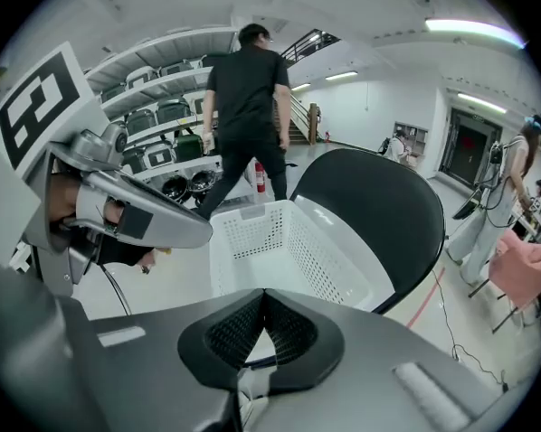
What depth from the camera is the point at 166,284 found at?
79.6cm

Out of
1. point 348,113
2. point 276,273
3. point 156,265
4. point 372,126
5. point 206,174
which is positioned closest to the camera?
point 276,273

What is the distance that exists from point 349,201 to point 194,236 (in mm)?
342

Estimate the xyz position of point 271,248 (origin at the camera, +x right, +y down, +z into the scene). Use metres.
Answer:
(0.005, 0.122, 0.510)

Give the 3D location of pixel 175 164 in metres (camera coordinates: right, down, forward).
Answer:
(-0.934, -0.513, 1.138)

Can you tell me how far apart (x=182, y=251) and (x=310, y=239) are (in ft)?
3.791

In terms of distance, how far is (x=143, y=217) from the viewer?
66mm

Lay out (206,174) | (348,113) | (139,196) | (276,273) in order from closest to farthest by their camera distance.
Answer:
(139,196) < (276,273) < (206,174) < (348,113)

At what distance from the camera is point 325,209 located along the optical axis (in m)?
0.391

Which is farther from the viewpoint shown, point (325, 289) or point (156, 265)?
point (156, 265)

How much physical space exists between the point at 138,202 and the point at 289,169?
2.118 meters

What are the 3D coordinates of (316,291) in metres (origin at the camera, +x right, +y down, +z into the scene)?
(0.134, 0.219, 0.357)

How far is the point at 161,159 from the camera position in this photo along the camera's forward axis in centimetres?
112.0

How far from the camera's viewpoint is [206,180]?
1.422m

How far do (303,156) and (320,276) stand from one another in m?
3.160

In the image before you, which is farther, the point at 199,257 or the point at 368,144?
the point at 368,144

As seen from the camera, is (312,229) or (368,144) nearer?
(312,229)

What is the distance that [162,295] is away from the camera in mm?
724

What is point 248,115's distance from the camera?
0.764 metres

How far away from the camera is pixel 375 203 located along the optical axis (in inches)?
10.09

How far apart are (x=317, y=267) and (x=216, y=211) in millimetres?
1448

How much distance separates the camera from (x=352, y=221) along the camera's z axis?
30.7cm
